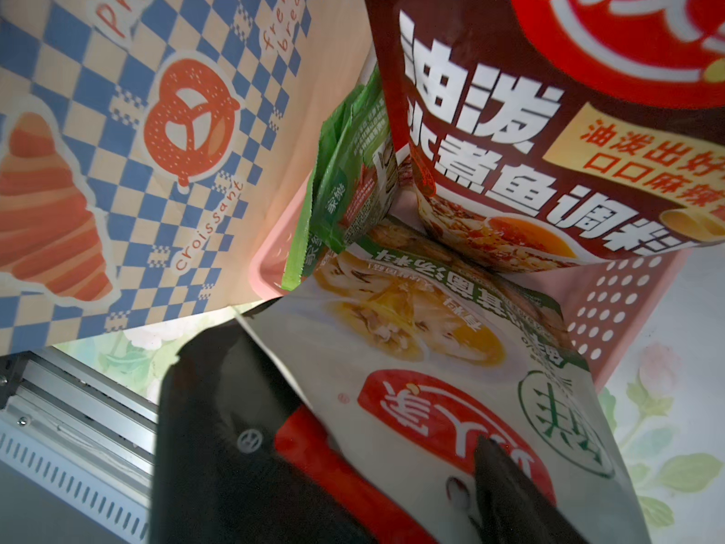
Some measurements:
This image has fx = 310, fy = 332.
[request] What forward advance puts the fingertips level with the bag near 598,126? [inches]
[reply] Approx. 2.1 inches.
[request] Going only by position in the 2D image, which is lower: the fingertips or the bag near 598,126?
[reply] The fingertips.
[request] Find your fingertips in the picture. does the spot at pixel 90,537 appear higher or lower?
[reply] Lower.
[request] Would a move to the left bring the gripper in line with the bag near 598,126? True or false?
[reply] False.
